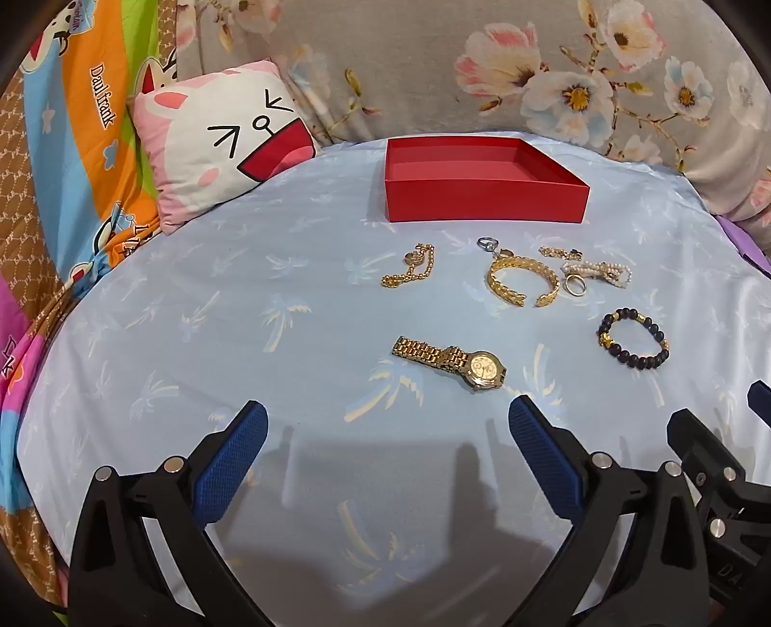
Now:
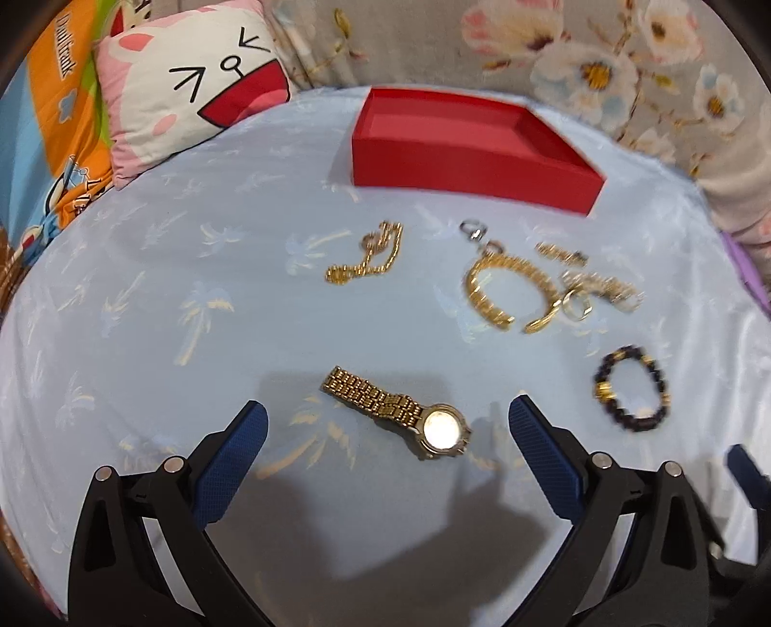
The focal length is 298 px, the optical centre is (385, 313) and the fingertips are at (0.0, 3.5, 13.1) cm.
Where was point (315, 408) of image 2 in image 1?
[388, 367]
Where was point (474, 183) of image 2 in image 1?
[484, 209]
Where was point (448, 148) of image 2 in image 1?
[461, 183]
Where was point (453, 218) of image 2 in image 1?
[471, 237]
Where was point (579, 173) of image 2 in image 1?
[567, 185]
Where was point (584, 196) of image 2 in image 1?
[575, 205]
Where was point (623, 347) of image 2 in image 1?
[618, 310]
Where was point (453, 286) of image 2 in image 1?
[478, 282]
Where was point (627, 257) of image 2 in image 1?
[619, 249]
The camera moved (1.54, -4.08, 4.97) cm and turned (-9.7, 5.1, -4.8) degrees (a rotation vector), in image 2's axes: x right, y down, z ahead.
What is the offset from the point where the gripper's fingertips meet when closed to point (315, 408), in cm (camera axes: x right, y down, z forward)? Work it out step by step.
In image 1: (388, 367)
Lens distortion: small
Without the rotation = (388, 367) rotated by (9.7, -5.1, 4.8) degrees = (359, 315)
Disparity in y = 315 - 408 = -93 px
Pixels from centre = 315 - 313 = 2 px
Depth = (focal length × move down - pixels from centre × move ahead) / disparity = (298 × (-4.08) - 2 × 4.97) / (-93) = (-1215.84 - 9.94) / (-93) = -1225.78 / (-93) = 13.2 cm
Right of the camera ≈ -3.3 cm
Down from the camera ≈ 4.5 cm
From the fingertips = (right, down, depth) - fingertips = (-3.3, 4.5, 13.2) - (0.0, 3.5, 13.1) = (-3.3, 1.0, 0.1) cm
Is that point where the fingertips would close? maybe
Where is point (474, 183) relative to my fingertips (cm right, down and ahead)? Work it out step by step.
In image 1: (484, 209)
Lens distortion: too large to triangulate
Depth ≈ 23.2 cm
Right of the camera ≈ 7.7 cm
Down from the camera ≈ -11.2 cm
From the fingertips = (right, down, depth) - fingertips = (7.7, -11.2, 23.2) - (0.0, 3.5, 13.1) = (7.7, -14.7, 10.1) cm
Is that point where the fingertips would close? no
